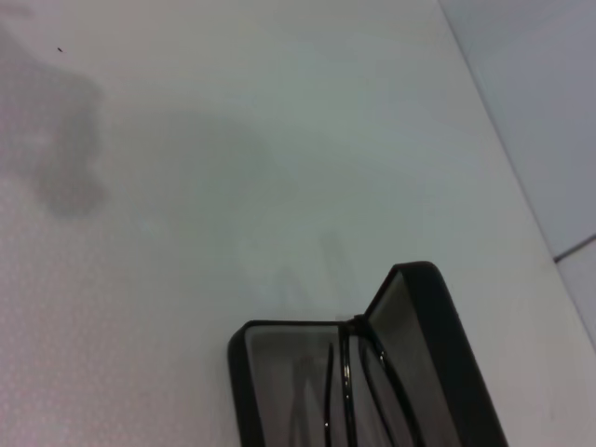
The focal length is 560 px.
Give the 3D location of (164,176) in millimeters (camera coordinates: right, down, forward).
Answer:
(-63, -22, 252)

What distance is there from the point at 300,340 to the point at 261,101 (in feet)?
0.475

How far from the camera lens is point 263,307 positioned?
24.6 centimetres

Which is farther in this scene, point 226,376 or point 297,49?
point 297,49

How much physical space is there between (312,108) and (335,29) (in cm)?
9.9

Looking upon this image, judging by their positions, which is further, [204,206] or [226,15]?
[226,15]

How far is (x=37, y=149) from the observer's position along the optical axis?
224 millimetres

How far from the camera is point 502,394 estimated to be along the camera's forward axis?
1.011ft

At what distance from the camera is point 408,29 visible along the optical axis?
18.84 inches

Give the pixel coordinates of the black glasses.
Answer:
(358,391)

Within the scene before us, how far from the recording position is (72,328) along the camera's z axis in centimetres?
19.6

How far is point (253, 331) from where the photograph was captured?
0.227 m

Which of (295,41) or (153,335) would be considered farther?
(295,41)

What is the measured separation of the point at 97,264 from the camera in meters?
0.213

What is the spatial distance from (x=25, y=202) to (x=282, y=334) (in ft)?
0.364

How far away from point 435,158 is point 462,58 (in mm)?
152

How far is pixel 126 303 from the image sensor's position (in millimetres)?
211

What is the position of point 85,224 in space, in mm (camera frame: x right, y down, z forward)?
(-84, 0, 218)
